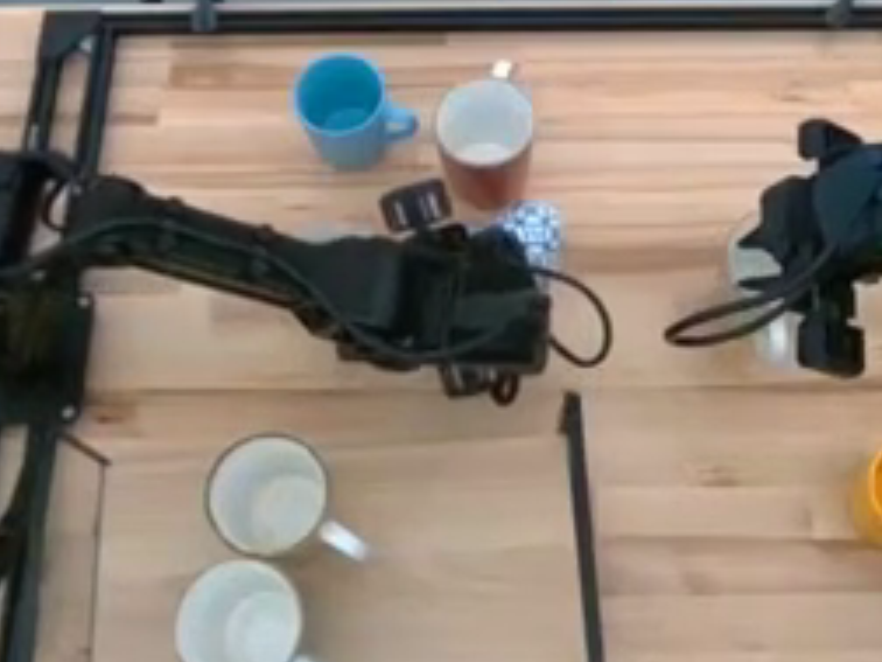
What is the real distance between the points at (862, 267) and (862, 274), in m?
0.009
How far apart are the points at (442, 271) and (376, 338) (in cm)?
8.2
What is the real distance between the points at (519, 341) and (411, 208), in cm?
17.5
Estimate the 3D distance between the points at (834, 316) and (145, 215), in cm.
45.7
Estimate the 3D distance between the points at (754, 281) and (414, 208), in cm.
27.5
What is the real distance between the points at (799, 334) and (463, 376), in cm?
29.2
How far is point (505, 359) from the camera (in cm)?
79.5
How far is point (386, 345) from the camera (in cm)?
75.1
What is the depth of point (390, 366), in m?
0.817
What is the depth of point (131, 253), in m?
0.684
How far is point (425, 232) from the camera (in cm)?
91.5
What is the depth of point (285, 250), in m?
0.731
